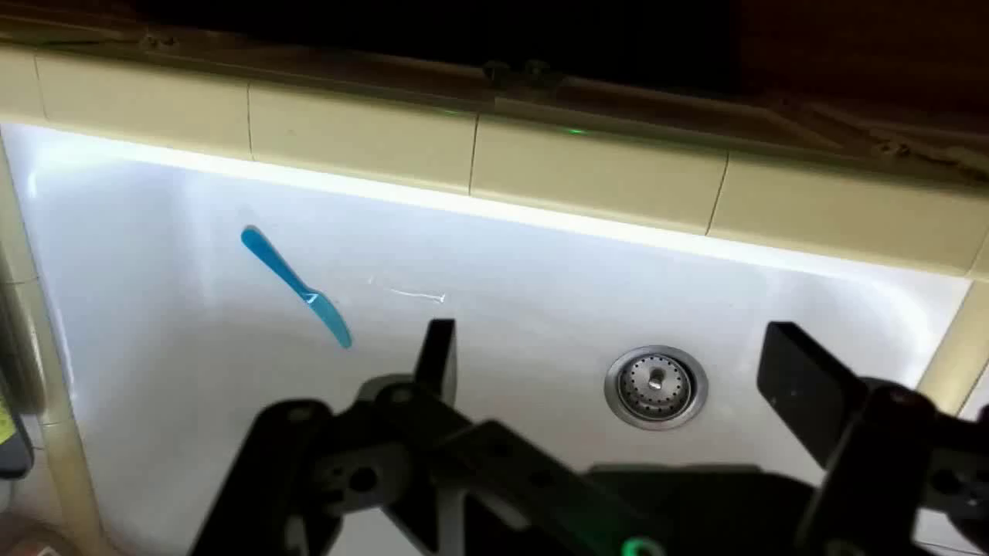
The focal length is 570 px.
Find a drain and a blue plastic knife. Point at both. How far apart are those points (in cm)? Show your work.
Drain: pixel (654, 379), depth ≈ 63.0 cm
Blue plastic knife: pixel (252, 238), depth ≈ 62.1 cm
Gap across the image ≈ 47.0 cm
Depth gap = 63.0 - 62.1 = 0.9 cm
Total distance = √(gap across the image² + depth gap²) = √(47.0² + 0.9²) = 47.0 cm
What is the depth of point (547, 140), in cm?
34.9
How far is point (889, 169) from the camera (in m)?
0.347
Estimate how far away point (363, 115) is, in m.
0.360
